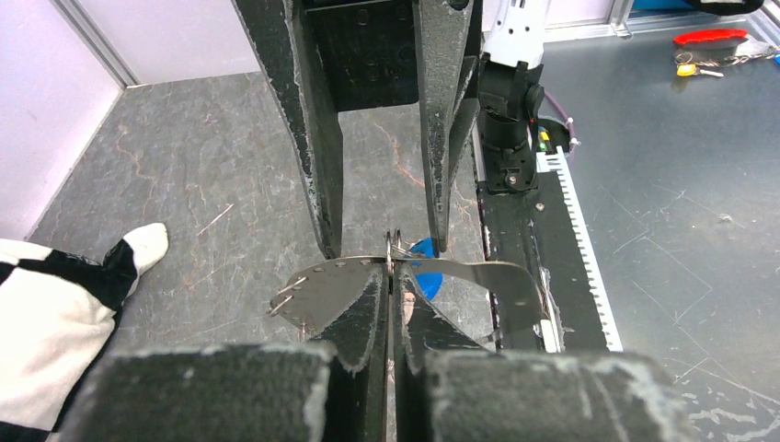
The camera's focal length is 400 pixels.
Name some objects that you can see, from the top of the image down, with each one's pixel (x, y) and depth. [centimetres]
metal chain: [683, 58], 66.1 cm
yellow key: [689, 69], 63.8 cm
black and white cloth: [58, 309], 42.7 cm

